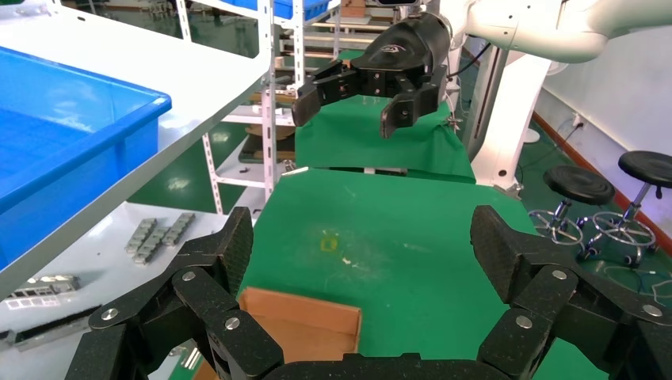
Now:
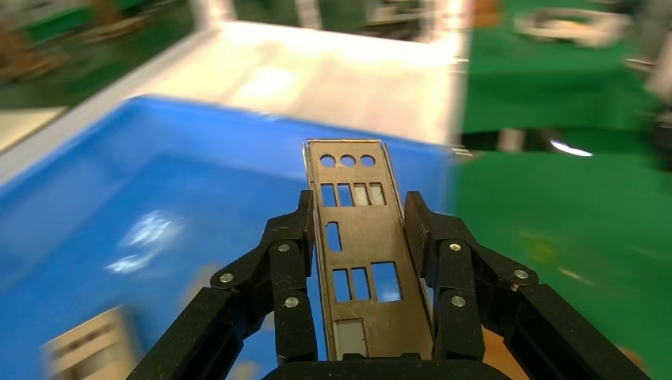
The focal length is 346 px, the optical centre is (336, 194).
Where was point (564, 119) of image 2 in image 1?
[403, 162]
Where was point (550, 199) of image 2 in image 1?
[352, 206]
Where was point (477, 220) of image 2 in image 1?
[285, 218]
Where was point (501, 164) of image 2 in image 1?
[323, 178]
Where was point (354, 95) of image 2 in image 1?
[152, 74]
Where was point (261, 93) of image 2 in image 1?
[57, 57]
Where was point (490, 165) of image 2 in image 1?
[313, 178]
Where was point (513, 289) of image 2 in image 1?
on the gripper
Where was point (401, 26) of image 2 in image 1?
[284, 73]
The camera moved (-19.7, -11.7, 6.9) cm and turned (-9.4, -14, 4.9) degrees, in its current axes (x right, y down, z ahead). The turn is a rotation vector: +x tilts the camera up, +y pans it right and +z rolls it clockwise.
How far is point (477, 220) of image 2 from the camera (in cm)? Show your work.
In image 1: (285, 218)
Lens distortion: small
With the camera's turn undone = (285, 218) rotated by (9.4, 14, -4.9) degrees = (370, 162)
Disparity in x = 370 - 477 = -107 px
Pixels from centre = 370 - 336 = 34 px
Depth = (focal length * move right - pixels from centre * move ahead) / disparity = (346 * (-19.7) - 34 * 6.9) / (-107) = (-6816.2 - 234.6) / (-107) = -7050.8 / (-107) = 65.9 cm
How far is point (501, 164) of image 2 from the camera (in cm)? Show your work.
In image 1: (323, 178)
Lens distortion: small
With the camera's turn undone = (323, 178) rotated by (9.4, 14, -4.9) degrees = (405, 116)
Disparity in x = 405 - 501 = -96 px
Pixels from centre = 405 - 336 = 69 px
Depth = (focal length * move right - pixels from centre * move ahead) / disparity = (346 * (-19.7) - 69 * 6.9) / (-96) = (-6816.2 - 476.1) / (-96) = -7292.3 / (-96) = 76.0 cm
